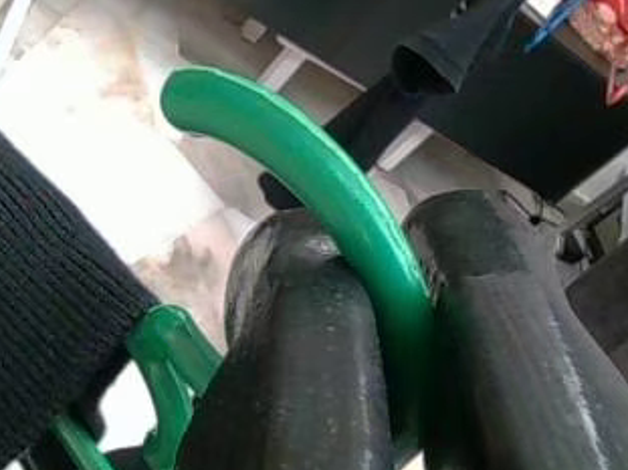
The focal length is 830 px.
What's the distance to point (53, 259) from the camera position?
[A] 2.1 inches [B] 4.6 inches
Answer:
B
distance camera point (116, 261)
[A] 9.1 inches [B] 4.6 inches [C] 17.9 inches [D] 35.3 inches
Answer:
B
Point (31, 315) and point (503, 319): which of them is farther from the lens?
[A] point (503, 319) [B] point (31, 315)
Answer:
B
